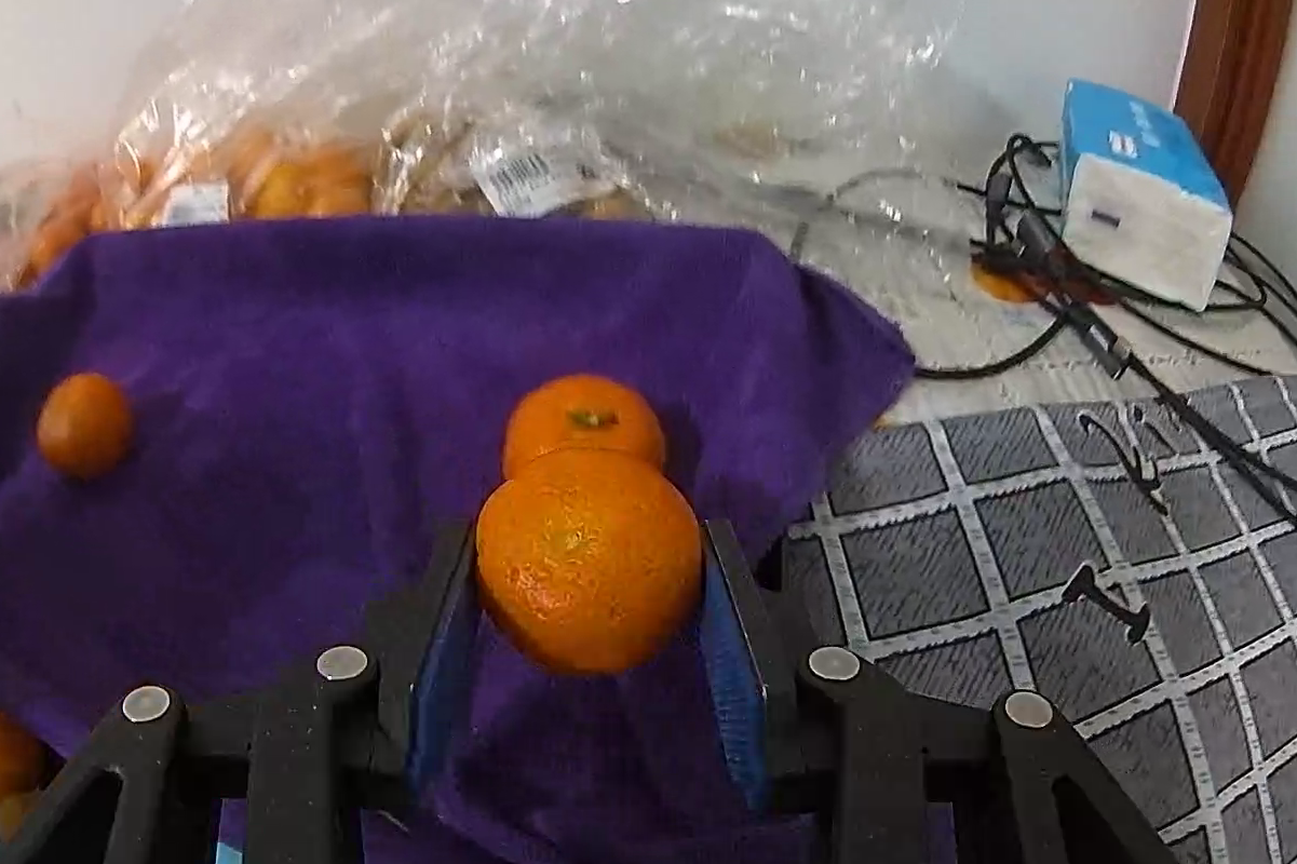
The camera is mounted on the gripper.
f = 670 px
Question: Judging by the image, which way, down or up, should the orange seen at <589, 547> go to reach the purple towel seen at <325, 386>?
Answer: up

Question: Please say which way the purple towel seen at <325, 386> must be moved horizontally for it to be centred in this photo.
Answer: right

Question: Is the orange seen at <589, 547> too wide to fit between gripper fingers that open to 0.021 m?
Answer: yes

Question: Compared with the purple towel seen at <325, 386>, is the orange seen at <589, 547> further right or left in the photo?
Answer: right

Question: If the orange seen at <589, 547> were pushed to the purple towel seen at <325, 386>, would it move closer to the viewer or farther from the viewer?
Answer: farther

